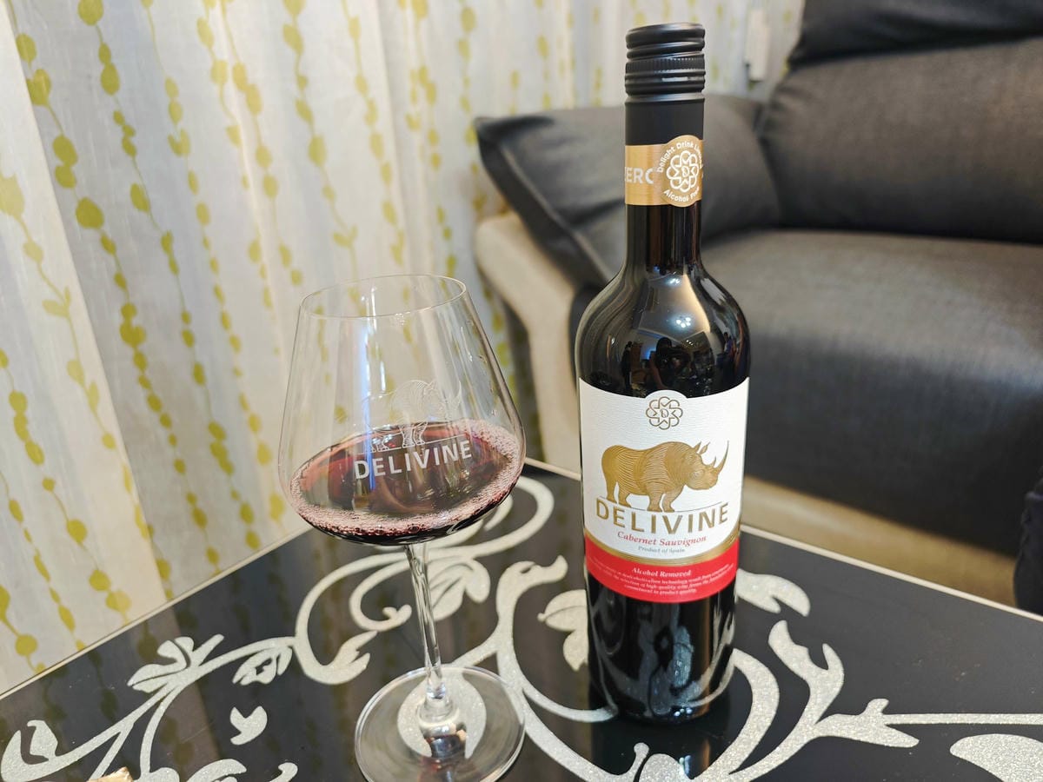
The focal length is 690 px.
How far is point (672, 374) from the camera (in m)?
0.28
